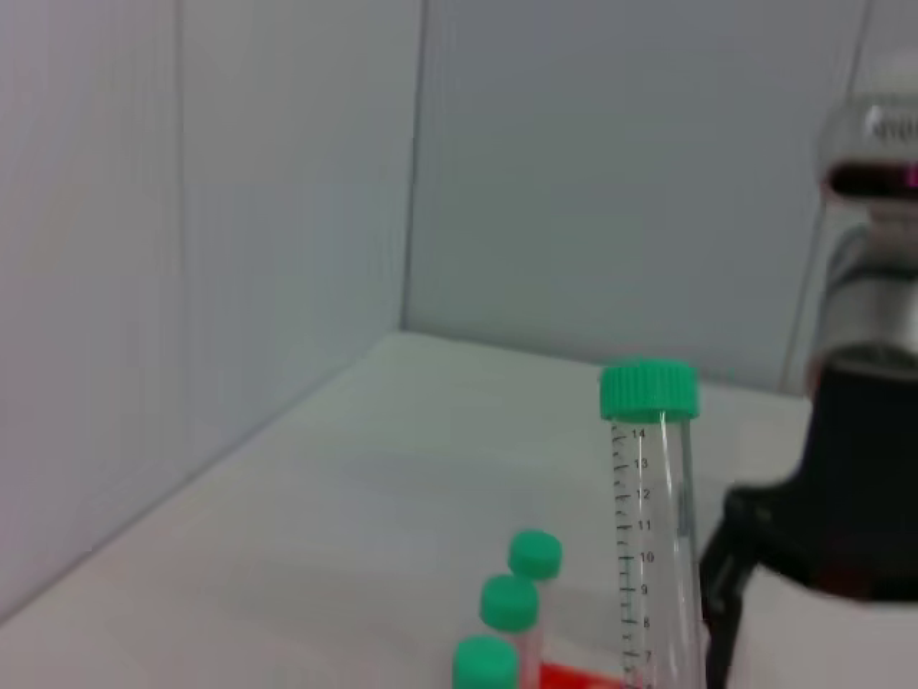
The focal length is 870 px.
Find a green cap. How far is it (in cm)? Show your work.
Pixel: (534, 559)
Edge pixels: (509, 549), (561, 560)
Size in the image = sqrt((561 - 509)**2 + (560 - 549)**2) = 53 px
Actual size ~ 2.0 cm
Depth = focal length * actual size / size in the image = 870 * 2.0 / 53 = 32.8 cm
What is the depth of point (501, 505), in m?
0.587
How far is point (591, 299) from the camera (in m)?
0.845
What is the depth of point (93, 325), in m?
0.457
